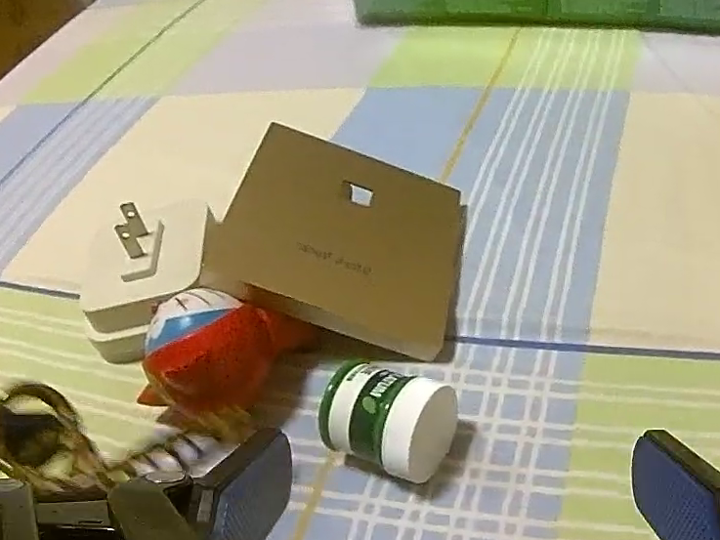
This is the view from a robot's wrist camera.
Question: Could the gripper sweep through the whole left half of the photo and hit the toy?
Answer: yes

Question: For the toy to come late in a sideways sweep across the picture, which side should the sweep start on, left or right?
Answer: right

